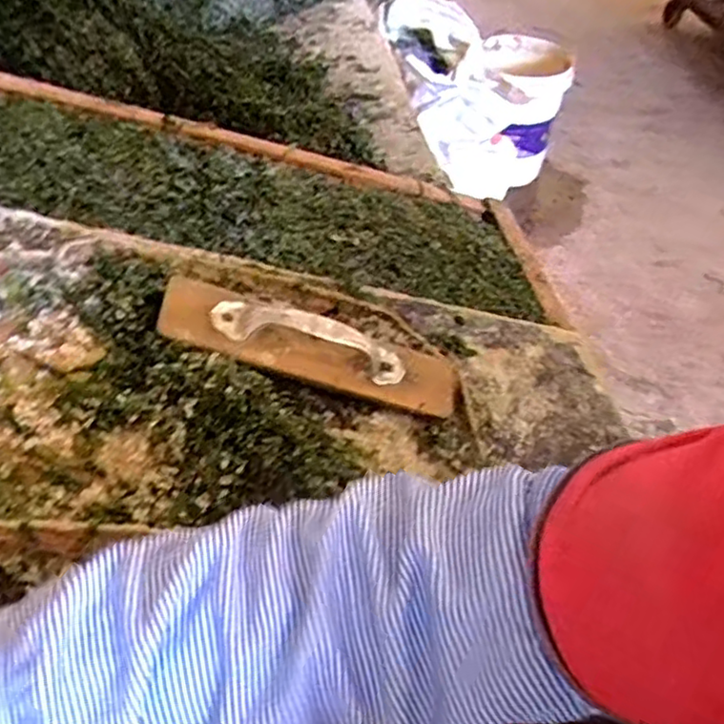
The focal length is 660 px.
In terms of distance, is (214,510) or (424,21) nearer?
(214,510)

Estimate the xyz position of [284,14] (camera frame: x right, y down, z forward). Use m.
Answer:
(-0.166, -0.744, 1.430)

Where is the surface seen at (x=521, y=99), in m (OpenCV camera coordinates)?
(0.422, -0.694, 1.766)

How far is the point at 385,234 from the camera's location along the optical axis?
739 mm

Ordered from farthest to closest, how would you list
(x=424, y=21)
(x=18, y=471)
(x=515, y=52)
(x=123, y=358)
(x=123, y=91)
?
(x=515, y=52) > (x=424, y=21) > (x=123, y=91) > (x=123, y=358) > (x=18, y=471)

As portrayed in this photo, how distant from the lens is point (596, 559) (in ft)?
0.64

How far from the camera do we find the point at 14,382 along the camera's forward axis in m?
0.39

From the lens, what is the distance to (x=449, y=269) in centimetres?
73.9

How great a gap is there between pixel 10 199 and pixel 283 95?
57.7 centimetres

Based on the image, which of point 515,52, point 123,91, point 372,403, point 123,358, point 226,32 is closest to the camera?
point 123,358

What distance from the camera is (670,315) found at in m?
2.08

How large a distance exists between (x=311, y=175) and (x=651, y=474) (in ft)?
2.16

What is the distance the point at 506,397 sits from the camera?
1.907ft

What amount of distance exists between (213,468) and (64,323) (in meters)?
0.15

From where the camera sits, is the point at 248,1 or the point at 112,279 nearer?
the point at 112,279

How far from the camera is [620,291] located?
2.24m

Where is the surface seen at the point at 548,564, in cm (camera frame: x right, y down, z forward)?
(5.7, 6.1, 20.1)

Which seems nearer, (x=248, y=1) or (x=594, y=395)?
(x=594, y=395)

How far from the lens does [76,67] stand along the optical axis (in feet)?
2.88

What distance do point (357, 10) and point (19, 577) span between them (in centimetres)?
143.8

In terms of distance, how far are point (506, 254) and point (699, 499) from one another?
685 mm

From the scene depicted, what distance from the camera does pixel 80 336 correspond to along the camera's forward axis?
0.43m

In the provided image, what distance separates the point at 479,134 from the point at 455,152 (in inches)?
3.37
